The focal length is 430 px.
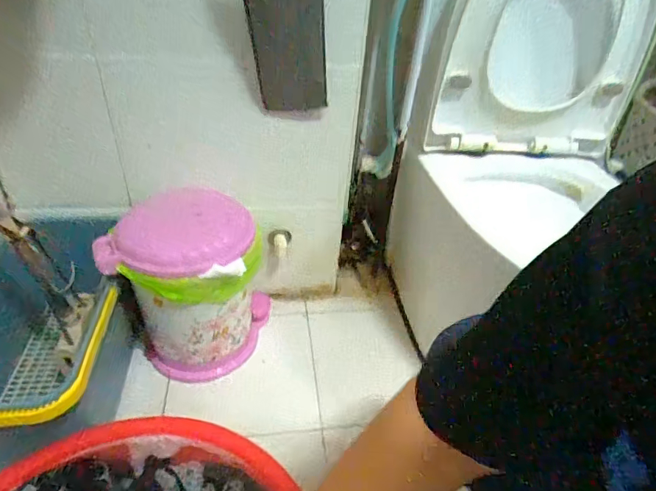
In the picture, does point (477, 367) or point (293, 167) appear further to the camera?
point (293, 167)

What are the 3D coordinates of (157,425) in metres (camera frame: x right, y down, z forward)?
(-0.255, 0.268, 0.640)

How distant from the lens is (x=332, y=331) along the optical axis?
104.0 cm

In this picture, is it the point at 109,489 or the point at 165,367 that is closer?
the point at 109,489

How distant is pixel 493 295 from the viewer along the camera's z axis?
3.267 feet

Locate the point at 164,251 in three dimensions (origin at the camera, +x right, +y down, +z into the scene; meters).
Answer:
(-0.268, 0.009, 0.702)

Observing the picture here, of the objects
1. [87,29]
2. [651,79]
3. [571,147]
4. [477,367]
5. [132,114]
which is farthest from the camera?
[651,79]

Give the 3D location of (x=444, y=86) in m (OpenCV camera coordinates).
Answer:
(0.216, -0.295, 0.793)

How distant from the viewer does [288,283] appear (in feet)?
3.617

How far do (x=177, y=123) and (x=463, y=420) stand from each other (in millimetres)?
743

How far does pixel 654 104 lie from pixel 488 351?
103.6cm

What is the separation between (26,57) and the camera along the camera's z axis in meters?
0.715

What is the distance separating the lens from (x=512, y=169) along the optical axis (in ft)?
2.943

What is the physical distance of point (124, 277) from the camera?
0.738 m

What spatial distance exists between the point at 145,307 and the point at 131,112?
1.174 ft

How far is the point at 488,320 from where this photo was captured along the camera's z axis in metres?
0.321

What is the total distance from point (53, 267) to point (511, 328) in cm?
73.9

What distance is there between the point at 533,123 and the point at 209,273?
66.9cm

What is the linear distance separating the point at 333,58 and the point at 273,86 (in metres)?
0.150

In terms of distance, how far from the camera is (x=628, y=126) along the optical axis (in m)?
1.077

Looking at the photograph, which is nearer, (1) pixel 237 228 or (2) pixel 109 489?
(2) pixel 109 489

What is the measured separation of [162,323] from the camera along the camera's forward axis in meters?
0.800

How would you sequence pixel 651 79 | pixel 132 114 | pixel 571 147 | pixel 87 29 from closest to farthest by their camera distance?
pixel 87 29 < pixel 132 114 < pixel 571 147 < pixel 651 79
